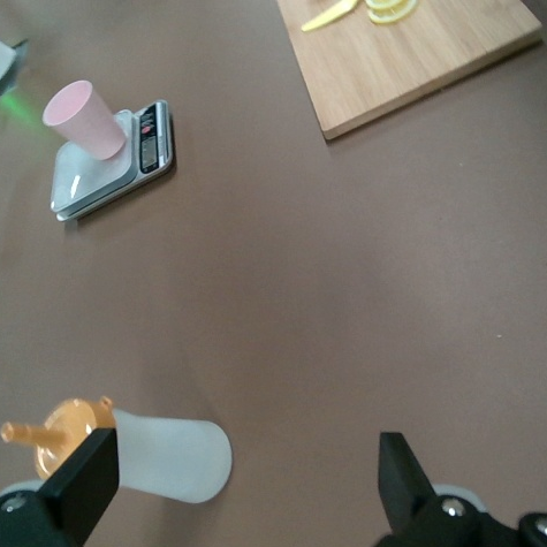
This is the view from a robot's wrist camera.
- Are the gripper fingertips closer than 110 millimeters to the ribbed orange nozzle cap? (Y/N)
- N
